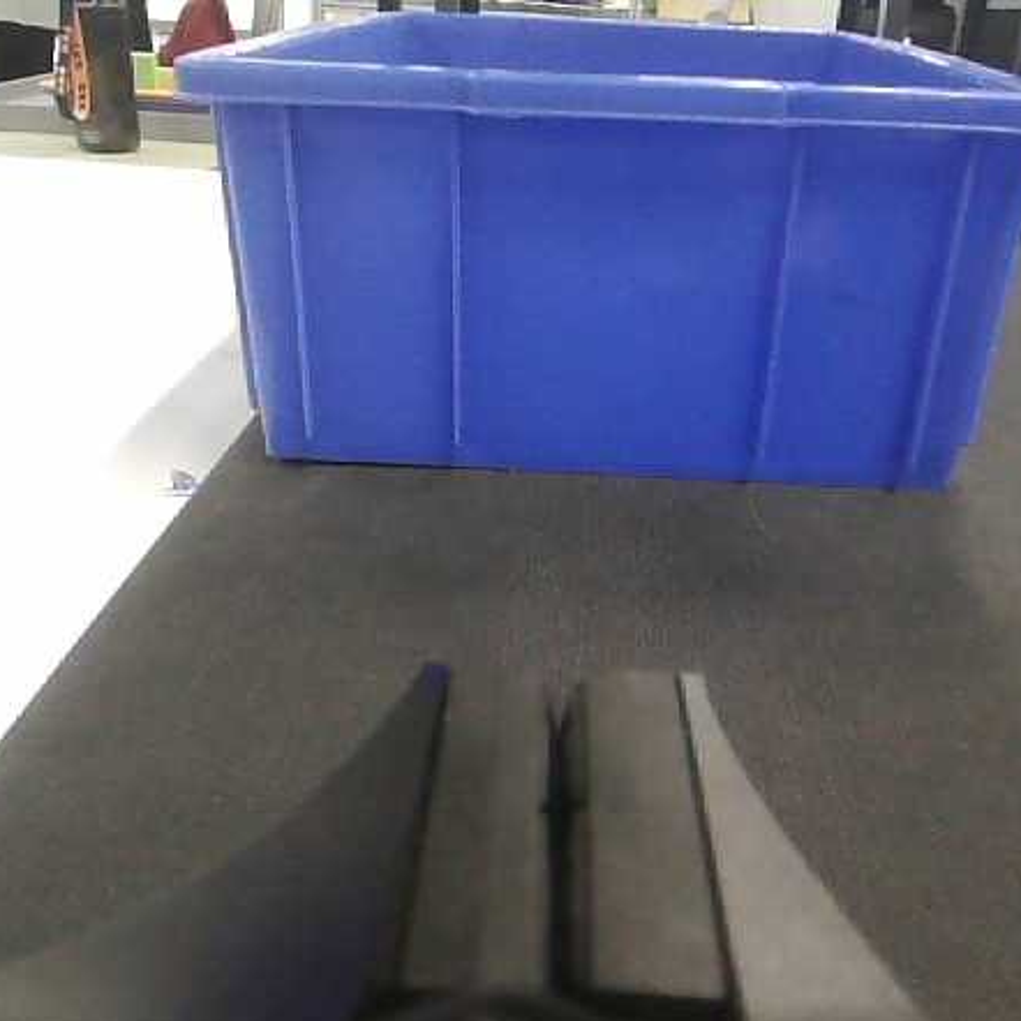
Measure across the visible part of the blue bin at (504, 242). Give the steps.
True size ~ 32.5 cm
Edge pixels: (226, 229), (1015, 266)
Size in pixels = sqrt((1015 - 226)**2 + (266 - 229)**2) = 790 px
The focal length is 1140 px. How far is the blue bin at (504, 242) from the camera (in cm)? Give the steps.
Distance = focal length * true size / size in pixels = 1140 * 32.5 / 790 = 46.9 cm
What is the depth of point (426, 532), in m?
0.460
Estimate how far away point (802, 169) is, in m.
0.449
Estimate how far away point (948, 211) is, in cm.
45.7
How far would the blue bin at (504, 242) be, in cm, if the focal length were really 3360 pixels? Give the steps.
Distance = focal length * true size / size in pixels = 3360 * 32.5 / 790 = 138.2 cm
